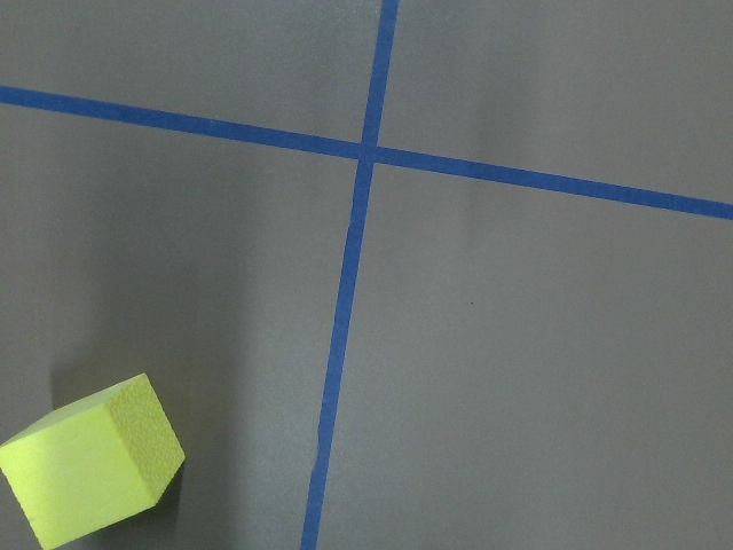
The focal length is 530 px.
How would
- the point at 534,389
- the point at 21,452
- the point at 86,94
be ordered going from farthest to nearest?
the point at 534,389, the point at 86,94, the point at 21,452

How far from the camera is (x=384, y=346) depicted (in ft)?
1.107

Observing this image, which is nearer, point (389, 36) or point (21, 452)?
point (21, 452)

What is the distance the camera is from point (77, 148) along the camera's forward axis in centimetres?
31.4

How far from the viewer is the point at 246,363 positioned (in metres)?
0.332

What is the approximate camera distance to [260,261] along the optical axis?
32.7 centimetres

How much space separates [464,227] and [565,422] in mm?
147

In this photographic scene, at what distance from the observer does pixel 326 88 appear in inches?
12.66

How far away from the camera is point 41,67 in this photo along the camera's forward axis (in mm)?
309

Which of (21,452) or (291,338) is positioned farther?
(291,338)

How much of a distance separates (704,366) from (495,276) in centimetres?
15.8

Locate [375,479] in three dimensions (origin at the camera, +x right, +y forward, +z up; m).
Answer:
(0.005, 0.344, -0.135)

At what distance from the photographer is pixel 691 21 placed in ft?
1.097

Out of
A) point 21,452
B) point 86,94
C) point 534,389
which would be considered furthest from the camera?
point 534,389

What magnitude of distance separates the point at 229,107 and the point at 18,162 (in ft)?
0.422

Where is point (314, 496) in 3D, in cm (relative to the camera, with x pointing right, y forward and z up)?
(-3.4, 34.2, -14.5)

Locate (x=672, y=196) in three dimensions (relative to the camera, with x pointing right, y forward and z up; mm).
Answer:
(199, 344, 50)

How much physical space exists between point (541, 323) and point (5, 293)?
13.13 inches

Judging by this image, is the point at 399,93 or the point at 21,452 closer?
the point at 21,452

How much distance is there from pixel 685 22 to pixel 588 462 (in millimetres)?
292

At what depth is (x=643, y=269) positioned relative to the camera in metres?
0.346

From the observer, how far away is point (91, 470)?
0.873 feet

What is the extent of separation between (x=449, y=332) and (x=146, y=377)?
192 mm
